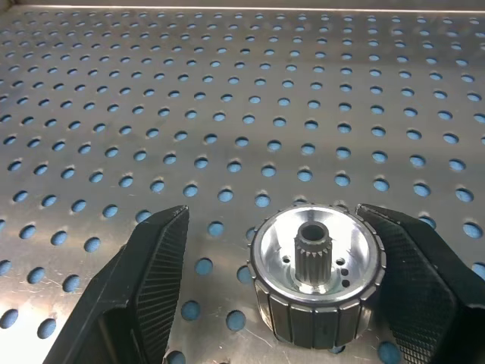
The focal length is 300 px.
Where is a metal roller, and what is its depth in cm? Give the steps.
Location: (317, 265)
Edges: (310, 348), (322, 205)
Apparent size = sqrt((322 - 310)^2 + (348 - 205)^2) = 144 px
True size ≈ 4.2 cm
Distance from the camera = focal length * true size / apparent size = 300 * 4.2 / 144 = 8.8 cm
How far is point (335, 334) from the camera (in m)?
0.081
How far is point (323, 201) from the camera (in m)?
0.125
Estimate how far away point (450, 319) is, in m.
0.061
